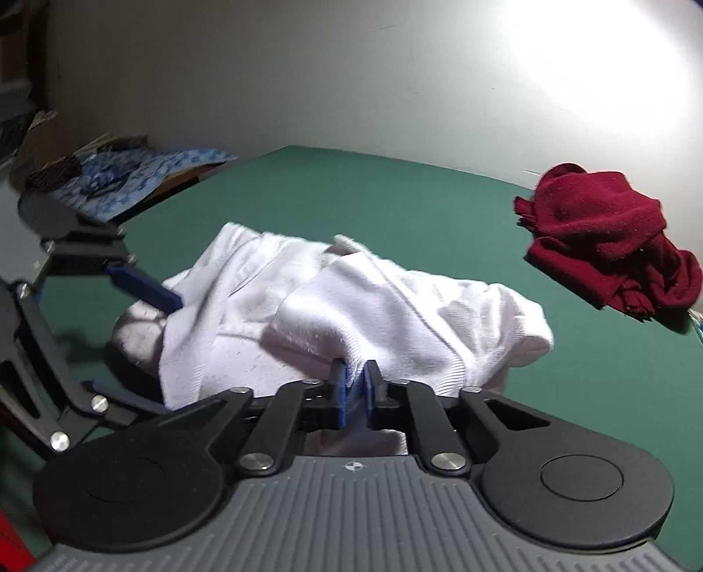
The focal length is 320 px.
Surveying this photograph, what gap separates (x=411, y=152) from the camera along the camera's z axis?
0.644 metres

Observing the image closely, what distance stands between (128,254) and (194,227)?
215mm

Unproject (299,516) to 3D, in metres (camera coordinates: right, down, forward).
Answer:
(-0.008, 0.035, 0.040)

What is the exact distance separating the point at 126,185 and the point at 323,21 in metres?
0.558

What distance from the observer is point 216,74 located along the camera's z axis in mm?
691

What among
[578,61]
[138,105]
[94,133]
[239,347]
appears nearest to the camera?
[239,347]

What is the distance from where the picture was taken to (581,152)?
0.491 meters

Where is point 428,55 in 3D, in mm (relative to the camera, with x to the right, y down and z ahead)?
(145, -449, 515)

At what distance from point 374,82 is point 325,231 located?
0.425 meters

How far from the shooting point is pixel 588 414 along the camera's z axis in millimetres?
176

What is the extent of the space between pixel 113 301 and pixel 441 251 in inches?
13.67

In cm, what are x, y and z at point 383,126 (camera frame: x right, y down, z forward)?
(6.2, -33.4, 63.5)

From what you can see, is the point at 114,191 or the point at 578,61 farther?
the point at 114,191

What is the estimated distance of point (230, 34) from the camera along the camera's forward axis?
612mm

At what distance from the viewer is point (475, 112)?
1.795ft

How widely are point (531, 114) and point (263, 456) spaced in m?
0.676

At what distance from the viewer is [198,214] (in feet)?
1.336

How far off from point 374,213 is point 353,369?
312 millimetres

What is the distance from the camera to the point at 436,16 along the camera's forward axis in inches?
18.05

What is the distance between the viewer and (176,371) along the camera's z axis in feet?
0.488

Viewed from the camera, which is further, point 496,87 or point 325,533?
point 496,87

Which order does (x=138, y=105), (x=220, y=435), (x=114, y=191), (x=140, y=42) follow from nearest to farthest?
(x=220, y=435) → (x=114, y=191) → (x=140, y=42) → (x=138, y=105)

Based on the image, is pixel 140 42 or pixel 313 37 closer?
pixel 313 37
